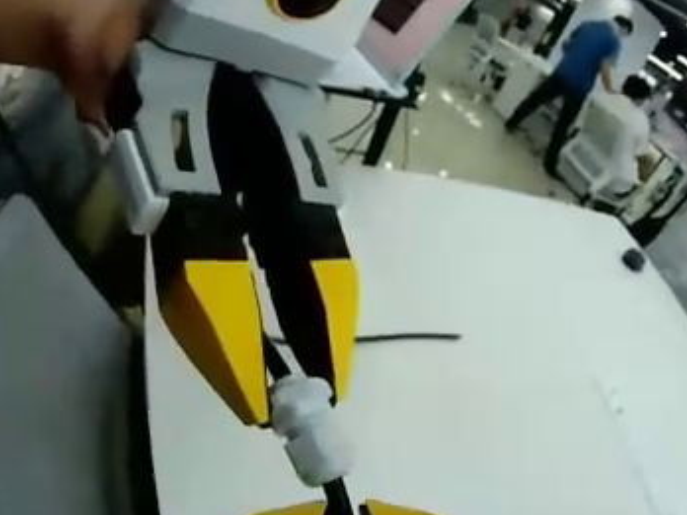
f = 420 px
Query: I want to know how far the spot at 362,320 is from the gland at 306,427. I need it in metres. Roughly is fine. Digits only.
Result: 0.35
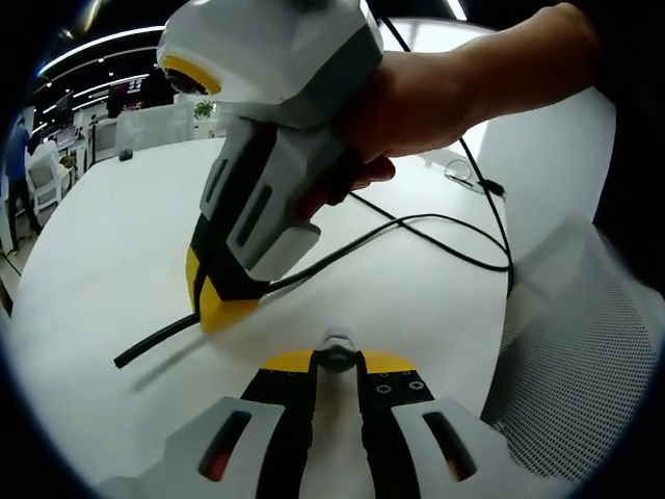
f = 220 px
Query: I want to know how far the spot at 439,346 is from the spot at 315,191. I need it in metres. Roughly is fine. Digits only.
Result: 0.17
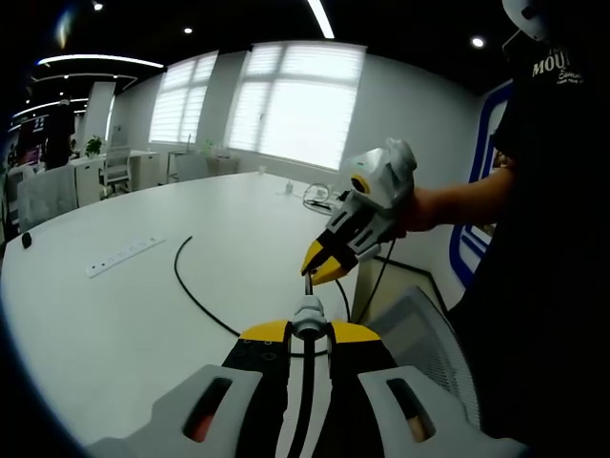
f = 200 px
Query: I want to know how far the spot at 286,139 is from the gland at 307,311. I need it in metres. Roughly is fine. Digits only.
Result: 2.58
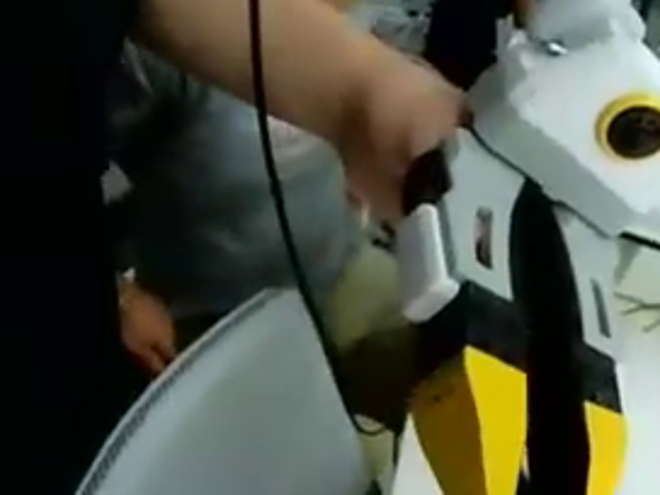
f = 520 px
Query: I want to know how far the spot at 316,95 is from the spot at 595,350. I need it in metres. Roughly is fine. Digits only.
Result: 0.18
